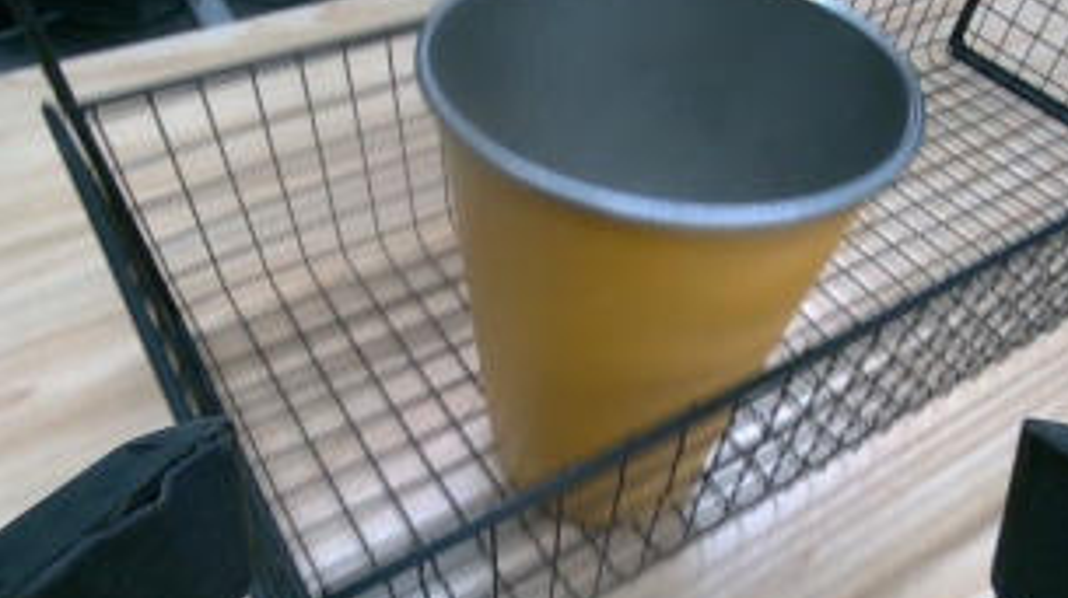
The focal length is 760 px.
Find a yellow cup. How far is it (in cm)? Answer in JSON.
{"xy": [681, 113], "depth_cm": 17.1}
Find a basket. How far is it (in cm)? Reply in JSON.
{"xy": [260, 176], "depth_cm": 28.1}
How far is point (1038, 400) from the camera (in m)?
0.234
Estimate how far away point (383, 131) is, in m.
0.299
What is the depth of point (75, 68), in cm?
31.6
